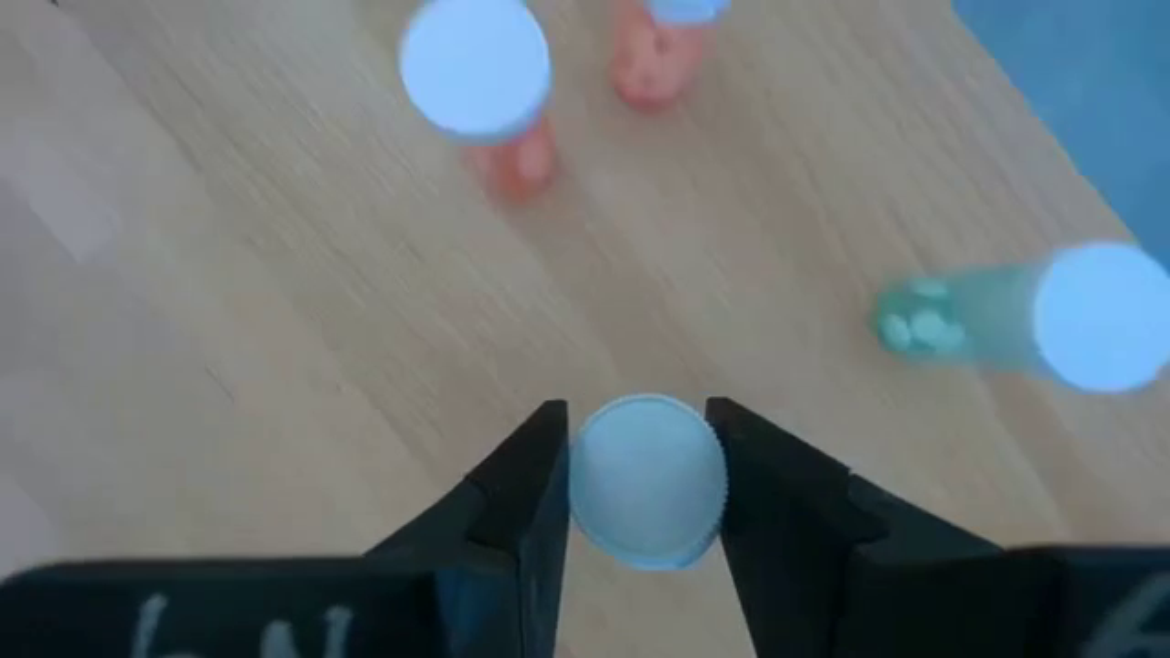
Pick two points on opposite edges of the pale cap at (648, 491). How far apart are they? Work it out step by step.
Physical size ≈ 2.6 cm
Edge pixels: (648, 395), (648, 569)
Size in pixels = 569 - 395 = 174 px
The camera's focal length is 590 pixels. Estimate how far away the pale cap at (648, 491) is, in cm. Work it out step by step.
Depth = focal length * physical size / size in pixels = 590 * 2.6 / 174 = 8.8 cm
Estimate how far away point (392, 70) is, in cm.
16.2
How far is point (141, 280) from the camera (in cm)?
16.8
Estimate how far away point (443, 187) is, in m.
0.163
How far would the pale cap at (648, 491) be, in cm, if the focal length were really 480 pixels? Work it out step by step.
Depth = focal length * physical size / size in pixels = 480 * 2.6 / 174 = 7.2 cm
